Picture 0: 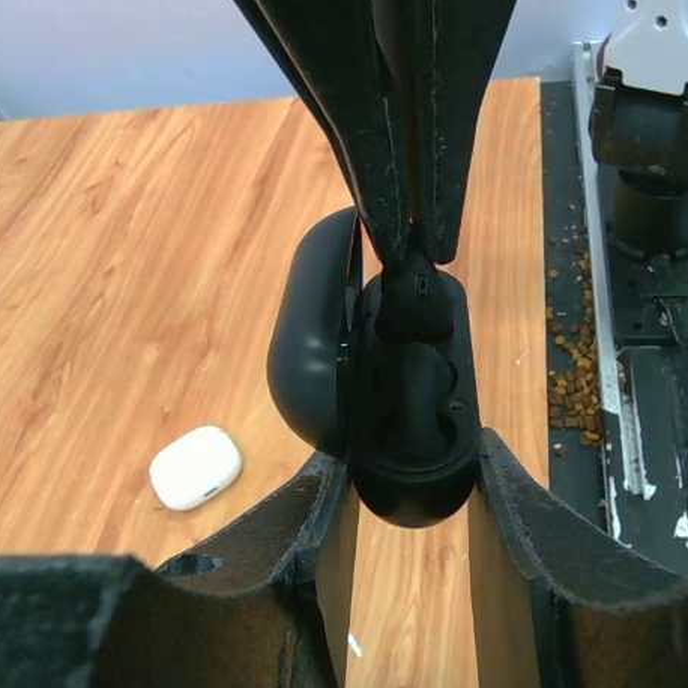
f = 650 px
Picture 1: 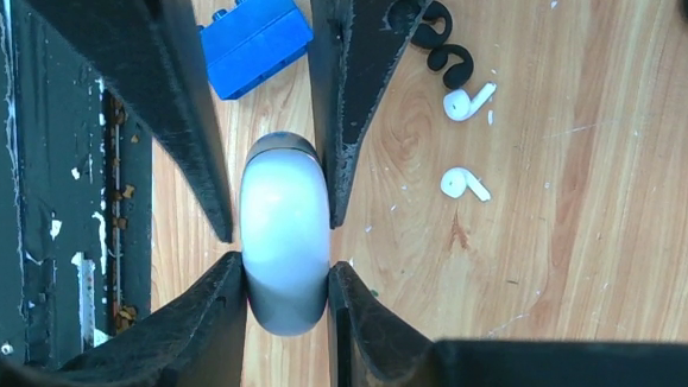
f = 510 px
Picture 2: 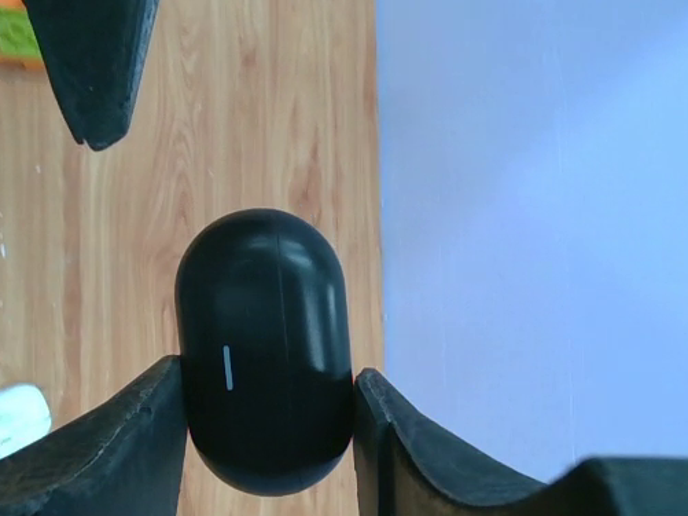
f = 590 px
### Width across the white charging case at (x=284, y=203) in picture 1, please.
0.022 m or so.

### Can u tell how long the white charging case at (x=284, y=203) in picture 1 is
About 0.054 m, I think.

